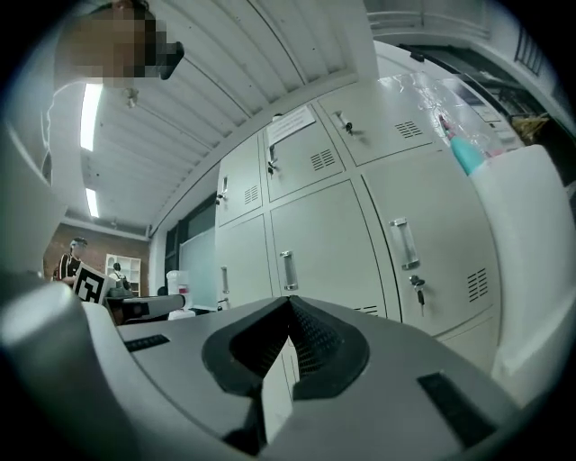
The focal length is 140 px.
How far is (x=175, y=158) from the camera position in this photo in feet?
4.95

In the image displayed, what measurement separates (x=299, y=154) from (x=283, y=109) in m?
1.21

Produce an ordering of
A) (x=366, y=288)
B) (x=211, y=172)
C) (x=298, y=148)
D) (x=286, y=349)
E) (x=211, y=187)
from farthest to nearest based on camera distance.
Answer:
(x=211, y=187), (x=211, y=172), (x=298, y=148), (x=286, y=349), (x=366, y=288)

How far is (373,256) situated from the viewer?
0.945 ft

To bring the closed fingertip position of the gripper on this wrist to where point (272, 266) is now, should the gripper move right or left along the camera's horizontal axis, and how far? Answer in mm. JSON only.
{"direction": "left", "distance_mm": 43}

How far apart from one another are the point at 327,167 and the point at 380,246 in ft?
0.89

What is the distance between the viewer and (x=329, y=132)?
410mm

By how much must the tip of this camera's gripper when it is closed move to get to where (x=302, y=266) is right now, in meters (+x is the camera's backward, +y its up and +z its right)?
(-0.262, -0.052, 0.048)

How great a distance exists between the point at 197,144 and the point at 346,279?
7.110ft

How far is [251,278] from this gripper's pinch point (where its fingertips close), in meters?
0.38

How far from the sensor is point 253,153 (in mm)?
588

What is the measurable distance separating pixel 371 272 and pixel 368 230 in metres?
0.10

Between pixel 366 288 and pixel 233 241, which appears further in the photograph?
pixel 233 241

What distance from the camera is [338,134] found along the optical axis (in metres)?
0.39

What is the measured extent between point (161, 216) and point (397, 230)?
3.88 m

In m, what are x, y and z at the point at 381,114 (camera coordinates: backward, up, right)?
(-0.326, 0.387, 0.316)

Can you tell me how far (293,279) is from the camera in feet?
1.23

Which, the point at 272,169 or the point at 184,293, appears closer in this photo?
the point at 272,169

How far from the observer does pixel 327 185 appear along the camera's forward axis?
0.38 m

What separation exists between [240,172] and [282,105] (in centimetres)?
120.2

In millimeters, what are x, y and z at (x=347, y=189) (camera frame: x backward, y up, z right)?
(-348, 107, 164)

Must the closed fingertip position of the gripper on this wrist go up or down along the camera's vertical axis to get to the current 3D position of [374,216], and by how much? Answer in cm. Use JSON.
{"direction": "up", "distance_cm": 8.2}

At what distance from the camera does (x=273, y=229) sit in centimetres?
44.3

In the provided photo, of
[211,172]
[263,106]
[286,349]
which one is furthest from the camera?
[211,172]

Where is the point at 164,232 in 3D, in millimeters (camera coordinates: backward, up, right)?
(-2836, -112, -3245)

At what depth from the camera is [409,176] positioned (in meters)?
0.27

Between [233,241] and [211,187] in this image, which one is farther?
[211,187]
